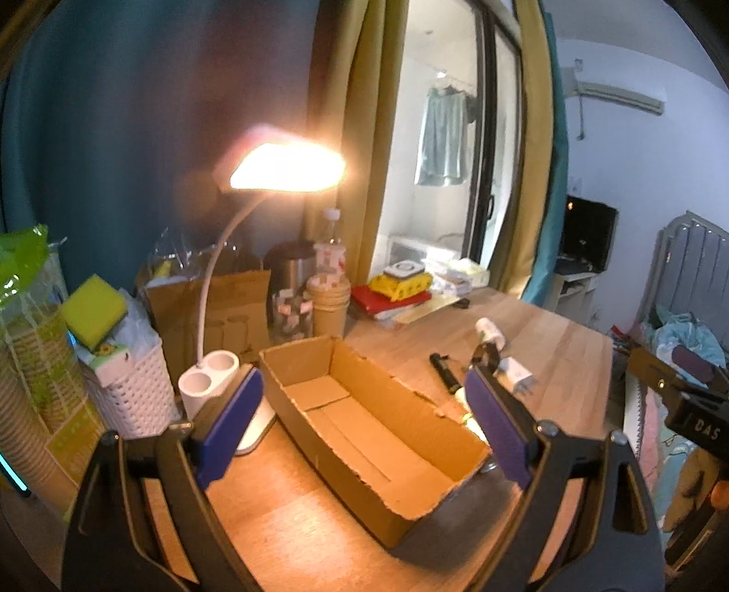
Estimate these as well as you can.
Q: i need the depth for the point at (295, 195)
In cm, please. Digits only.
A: 47.1
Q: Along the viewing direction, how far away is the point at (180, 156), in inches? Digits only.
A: 12.2
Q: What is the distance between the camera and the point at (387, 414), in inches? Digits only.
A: 12.6
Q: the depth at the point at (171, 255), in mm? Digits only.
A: 336
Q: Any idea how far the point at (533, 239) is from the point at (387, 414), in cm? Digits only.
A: 114.2
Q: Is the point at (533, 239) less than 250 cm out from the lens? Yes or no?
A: yes
